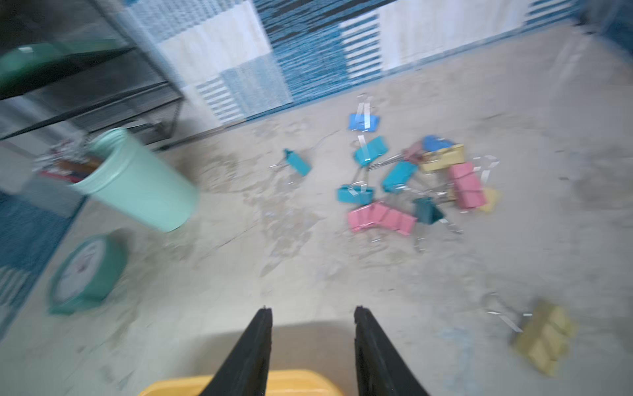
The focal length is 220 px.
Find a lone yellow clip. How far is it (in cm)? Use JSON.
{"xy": [544, 336], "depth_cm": 19.5}
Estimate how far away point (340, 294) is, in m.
0.279
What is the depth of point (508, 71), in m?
0.370
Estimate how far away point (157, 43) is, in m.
0.444
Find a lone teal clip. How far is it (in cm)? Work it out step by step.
Location: (297, 162)
Endpoints: (283, 151), (308, 172)
Size in pixels = √((308 − 283)² + (172 − 151)²) = 33 px
Actual size ≈ 5.6 cm
Distance from the camera = focal length × actual size / size in pixels = 220 × 5.6 / 33 = 37.3 cm
